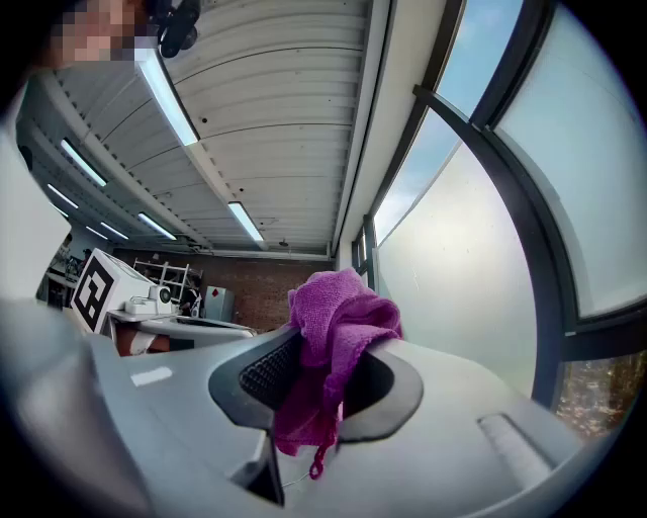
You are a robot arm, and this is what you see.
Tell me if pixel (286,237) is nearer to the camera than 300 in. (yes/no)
yes

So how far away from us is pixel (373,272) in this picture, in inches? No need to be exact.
69 in

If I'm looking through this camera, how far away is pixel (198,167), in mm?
1448 mm

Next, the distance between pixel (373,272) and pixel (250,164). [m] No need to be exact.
2.02 m

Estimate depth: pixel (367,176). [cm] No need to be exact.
149 cm

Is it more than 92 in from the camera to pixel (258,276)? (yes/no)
yes

